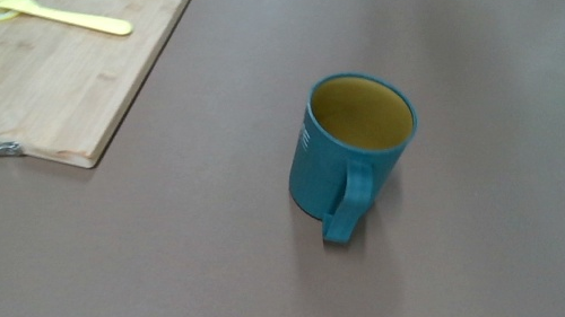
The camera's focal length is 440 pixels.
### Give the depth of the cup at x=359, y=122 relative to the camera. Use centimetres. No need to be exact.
36 cm

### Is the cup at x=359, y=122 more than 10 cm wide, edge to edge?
No

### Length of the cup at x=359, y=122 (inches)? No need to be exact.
5 in

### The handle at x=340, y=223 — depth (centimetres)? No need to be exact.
32 cm

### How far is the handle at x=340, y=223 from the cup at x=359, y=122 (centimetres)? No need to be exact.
9 cm

